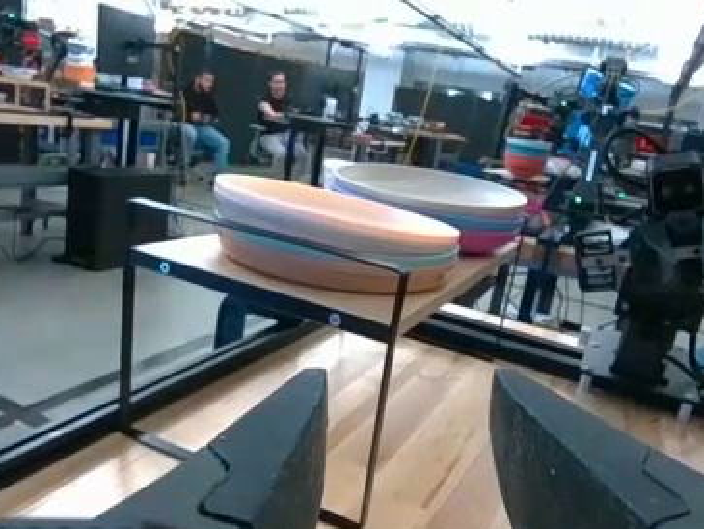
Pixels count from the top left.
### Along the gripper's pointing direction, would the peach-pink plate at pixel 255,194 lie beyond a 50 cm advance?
No

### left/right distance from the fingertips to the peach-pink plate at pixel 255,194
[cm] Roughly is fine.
left: 8

